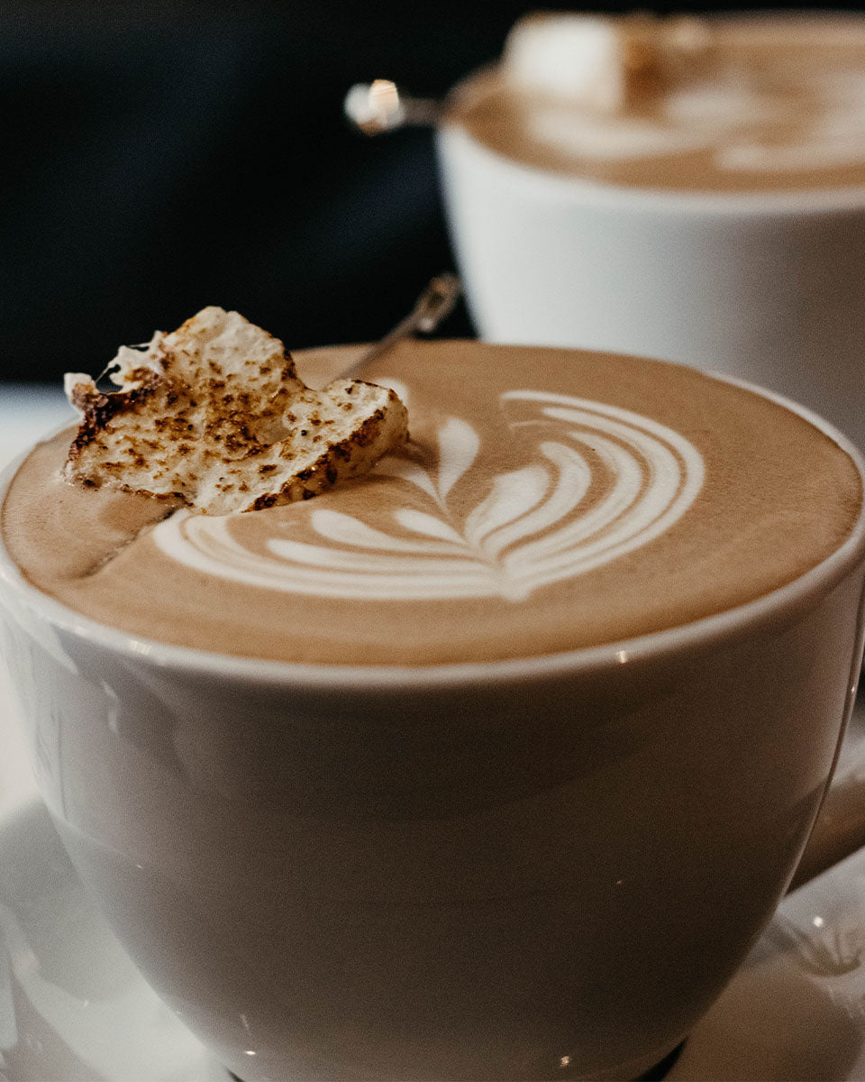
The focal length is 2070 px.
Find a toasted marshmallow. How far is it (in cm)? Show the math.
Pixel: (223, 421)
Endpoints: (71, 401), (405, 427)
Size in the image = √((405 − 71)² + (427 − 401)²) = 335 px
Actual size ≈ 3.9 cm
Distance from the camera = focal length × actual size ÷ size in the image = 2070 × 3.9 ÷ 335 = 24.1 cm
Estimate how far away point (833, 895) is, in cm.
26.3
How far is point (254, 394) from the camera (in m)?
0.246
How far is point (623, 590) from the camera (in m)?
0.207
